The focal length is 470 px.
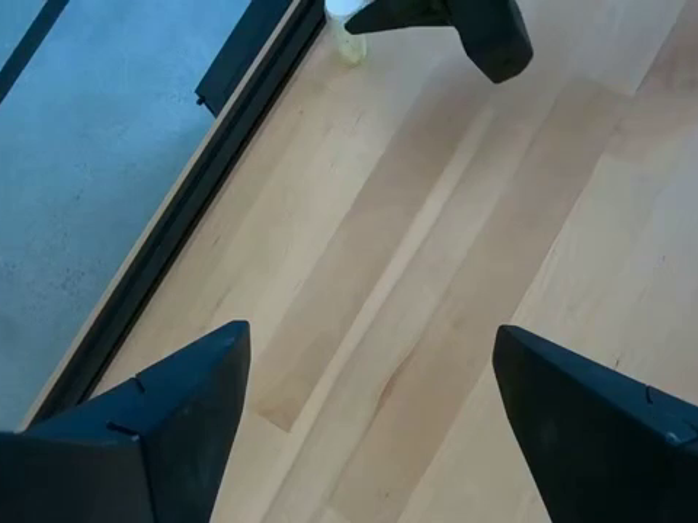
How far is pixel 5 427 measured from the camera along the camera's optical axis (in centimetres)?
118.6

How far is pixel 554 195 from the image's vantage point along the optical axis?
1.147 feet

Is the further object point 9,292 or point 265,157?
point 9,292

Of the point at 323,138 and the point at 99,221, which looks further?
the point at 99,221

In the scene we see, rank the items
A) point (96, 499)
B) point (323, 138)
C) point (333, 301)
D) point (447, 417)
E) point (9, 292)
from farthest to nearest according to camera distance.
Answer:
point (9, 292) → point (323, 138) → point (333, 301) → point (447, 417) → point (96, 499)

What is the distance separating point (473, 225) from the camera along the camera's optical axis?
351mm

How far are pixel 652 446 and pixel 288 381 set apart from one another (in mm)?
300

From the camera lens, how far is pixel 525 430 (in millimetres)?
93

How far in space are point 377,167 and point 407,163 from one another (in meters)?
0.024

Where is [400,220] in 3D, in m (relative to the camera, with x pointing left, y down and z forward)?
(-0.039, -0.031, 0.358)

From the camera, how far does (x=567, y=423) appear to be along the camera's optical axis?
79mm

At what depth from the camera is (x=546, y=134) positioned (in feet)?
1.177

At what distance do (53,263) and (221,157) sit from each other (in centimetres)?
114.6

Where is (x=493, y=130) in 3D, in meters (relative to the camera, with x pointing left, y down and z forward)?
(-0.110, -0.100, 0.364)

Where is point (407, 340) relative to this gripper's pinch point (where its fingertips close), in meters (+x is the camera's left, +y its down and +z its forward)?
(-0.036, 0.037, 0.231)

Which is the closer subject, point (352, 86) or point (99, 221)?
point (352, 86)

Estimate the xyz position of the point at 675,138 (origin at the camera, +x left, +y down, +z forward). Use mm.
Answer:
(-237, -89, 348)

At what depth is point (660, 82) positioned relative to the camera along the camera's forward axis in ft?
1.172

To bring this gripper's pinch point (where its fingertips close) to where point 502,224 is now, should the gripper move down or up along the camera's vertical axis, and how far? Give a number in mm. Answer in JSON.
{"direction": "up", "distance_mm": 47}

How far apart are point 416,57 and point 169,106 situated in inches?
44.49

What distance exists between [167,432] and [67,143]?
5.073ft

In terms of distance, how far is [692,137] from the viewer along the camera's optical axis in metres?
0.347

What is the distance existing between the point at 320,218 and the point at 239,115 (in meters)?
0.106

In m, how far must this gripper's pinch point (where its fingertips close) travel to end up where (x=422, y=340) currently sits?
0.237

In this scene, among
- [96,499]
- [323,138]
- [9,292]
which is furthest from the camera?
[9,292]

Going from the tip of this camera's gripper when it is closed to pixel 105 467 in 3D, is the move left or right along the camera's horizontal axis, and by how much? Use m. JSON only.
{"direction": "left", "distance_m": 0.032}

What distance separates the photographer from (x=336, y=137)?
37.6 centimetres
